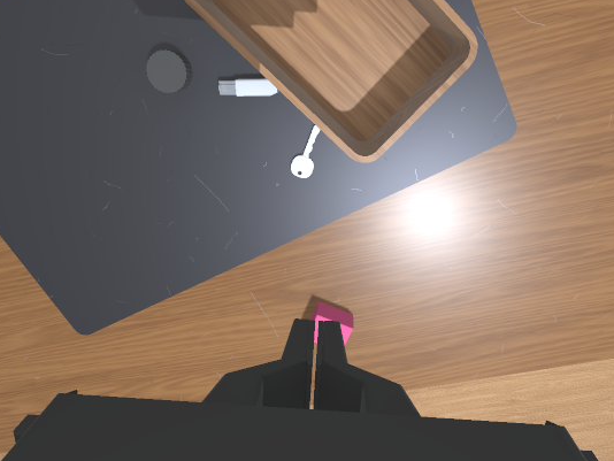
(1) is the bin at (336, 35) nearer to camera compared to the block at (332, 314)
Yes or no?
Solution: yes
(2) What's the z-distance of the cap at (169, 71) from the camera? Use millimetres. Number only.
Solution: 384
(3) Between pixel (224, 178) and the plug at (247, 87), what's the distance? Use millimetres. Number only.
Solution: 91
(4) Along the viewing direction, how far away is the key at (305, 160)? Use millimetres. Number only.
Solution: 414
